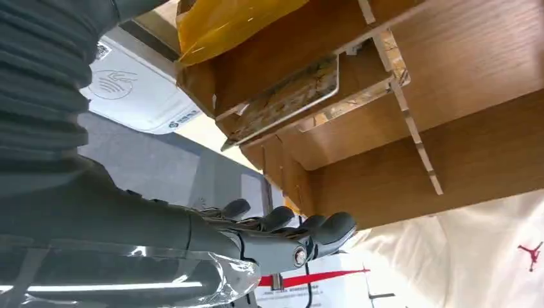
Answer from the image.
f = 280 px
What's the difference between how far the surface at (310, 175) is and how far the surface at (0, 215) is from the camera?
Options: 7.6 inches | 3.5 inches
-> 7.6 inches
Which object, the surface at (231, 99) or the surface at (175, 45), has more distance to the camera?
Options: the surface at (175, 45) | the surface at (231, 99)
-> the surface at (175, 45)
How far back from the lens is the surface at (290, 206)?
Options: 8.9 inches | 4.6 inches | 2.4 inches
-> 8.9 inches
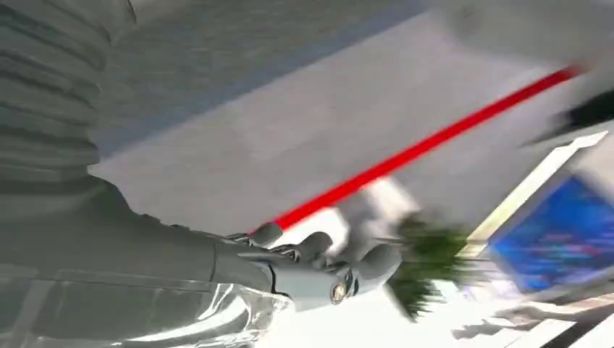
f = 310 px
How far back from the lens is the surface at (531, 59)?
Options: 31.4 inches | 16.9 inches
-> 31.4 inches
